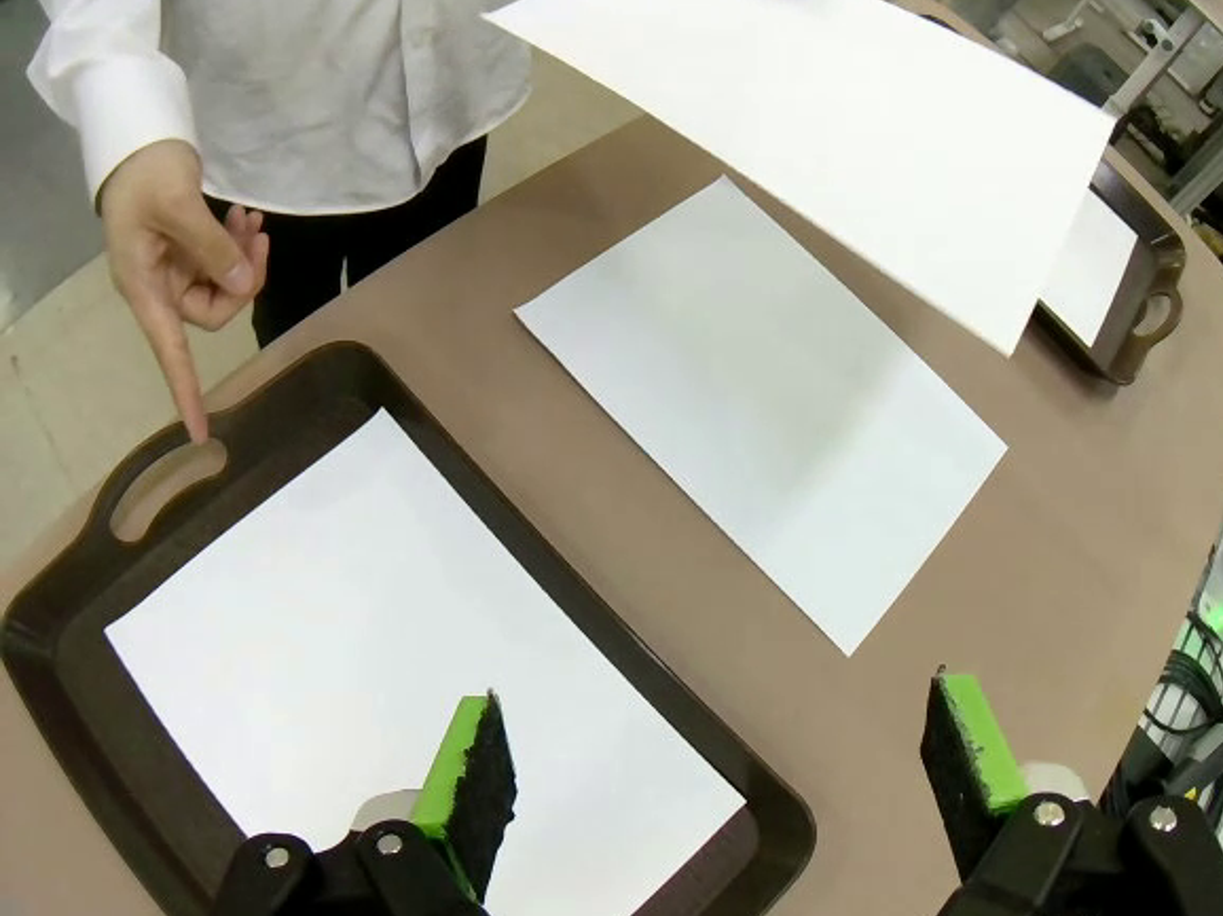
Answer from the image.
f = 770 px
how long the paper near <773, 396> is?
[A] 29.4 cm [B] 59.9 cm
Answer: [A] 29.4 cm
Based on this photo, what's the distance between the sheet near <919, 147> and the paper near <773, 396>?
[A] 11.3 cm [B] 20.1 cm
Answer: [B] 20.1 cm
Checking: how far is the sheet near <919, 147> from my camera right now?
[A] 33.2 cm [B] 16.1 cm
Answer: [A] 33.2 cm
